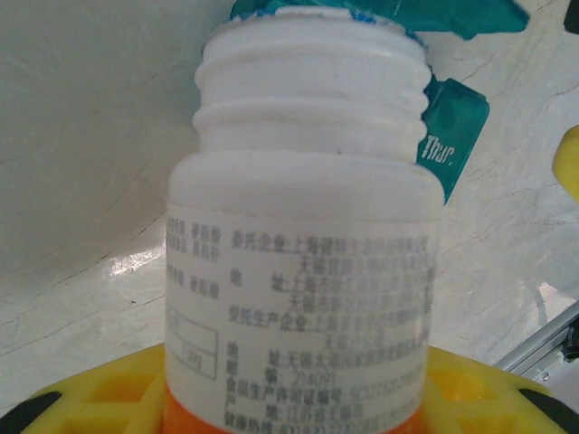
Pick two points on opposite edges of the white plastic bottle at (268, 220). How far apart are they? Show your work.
Real span ~ 4.5 cm
Opposite edges: (169, 219), (436, 224)
Span in pixels = sqrt((436 - 169)**2 + (224 - 219)**2) = 267 px
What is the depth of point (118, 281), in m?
0.108
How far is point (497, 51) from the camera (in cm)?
13.6
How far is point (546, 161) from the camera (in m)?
0.190
